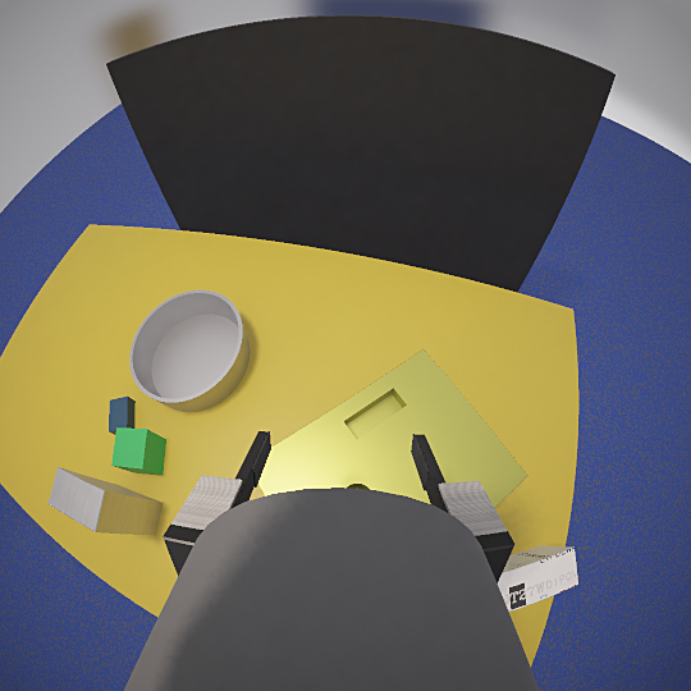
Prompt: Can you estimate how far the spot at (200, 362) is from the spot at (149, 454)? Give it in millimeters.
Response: 127

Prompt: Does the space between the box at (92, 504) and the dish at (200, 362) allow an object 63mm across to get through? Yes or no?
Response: Yes.

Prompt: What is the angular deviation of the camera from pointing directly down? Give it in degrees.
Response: 29

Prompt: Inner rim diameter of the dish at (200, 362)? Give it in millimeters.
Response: 135

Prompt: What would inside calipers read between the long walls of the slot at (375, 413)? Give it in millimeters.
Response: 20

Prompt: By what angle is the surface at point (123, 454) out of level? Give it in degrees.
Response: 0

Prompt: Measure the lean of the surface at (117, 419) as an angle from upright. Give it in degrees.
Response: 90

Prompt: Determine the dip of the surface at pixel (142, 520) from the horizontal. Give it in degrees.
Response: 90

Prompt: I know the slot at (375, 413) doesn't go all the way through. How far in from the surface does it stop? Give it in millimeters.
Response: 16

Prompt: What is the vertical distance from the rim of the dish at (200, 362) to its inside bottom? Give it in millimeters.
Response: 40

